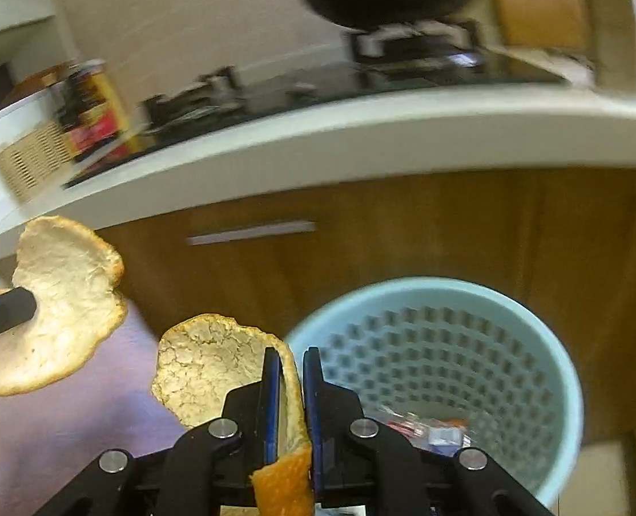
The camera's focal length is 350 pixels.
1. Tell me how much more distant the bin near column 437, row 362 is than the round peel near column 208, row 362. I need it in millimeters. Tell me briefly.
Just about 247 mm.
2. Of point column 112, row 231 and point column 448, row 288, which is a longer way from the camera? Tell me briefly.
That would be point column 112, row 231.
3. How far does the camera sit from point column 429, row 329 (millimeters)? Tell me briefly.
Close to 364 mm.
